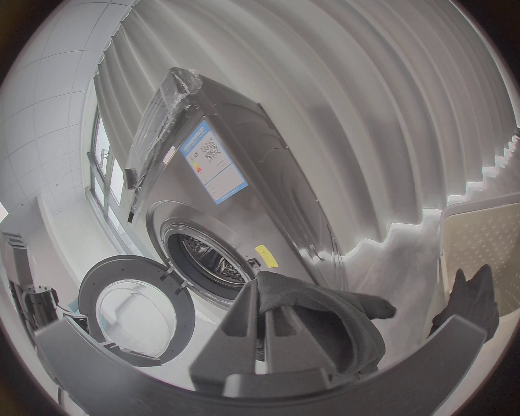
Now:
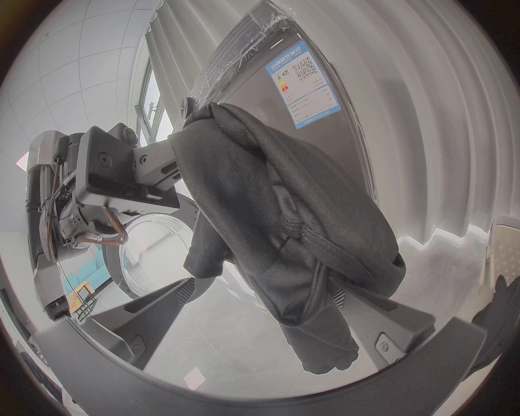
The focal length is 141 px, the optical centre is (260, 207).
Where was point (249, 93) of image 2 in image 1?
[172, 173]
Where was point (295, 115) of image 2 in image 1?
[212, 193]
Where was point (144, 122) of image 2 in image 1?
[97, 169]
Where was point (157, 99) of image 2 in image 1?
[107, 147]
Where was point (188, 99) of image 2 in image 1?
[126, 171]
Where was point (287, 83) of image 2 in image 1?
[199, 164]
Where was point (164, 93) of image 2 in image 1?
[113, 143]
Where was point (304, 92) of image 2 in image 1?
[214, 172]
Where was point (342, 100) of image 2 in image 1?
[247, 175]
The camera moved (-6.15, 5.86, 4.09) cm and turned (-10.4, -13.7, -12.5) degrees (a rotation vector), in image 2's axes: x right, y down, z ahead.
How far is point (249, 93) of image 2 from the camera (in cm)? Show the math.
In image 1: (172, 173)
Lens distortion: too large to triangulate
Depth ≈ 19.2 cm
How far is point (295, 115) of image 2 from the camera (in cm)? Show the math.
In image 1: (212, 193)
Lens distortion: too large to triangulate
Depth ≈ 17.3 cm
